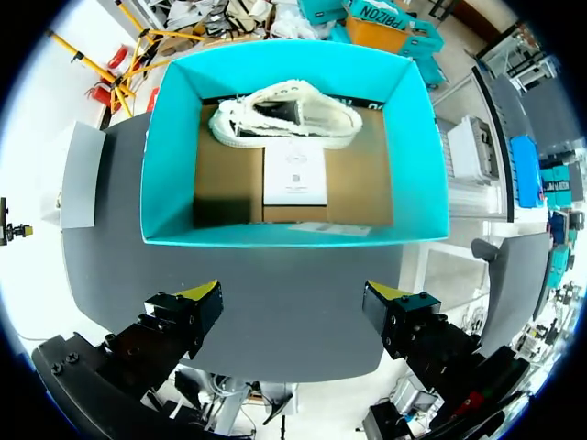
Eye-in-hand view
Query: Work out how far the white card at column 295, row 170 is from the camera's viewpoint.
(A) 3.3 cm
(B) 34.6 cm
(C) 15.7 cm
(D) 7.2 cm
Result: (B)
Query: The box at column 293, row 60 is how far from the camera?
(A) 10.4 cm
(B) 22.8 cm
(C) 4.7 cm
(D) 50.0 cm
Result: (B)
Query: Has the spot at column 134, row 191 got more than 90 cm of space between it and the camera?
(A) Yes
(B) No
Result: (B)
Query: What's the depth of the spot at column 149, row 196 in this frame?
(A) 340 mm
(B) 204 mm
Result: (B)
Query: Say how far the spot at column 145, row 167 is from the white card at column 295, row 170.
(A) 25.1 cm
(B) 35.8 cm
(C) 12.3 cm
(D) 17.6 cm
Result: (A)
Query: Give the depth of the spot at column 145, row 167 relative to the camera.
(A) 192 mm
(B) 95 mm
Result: (A)
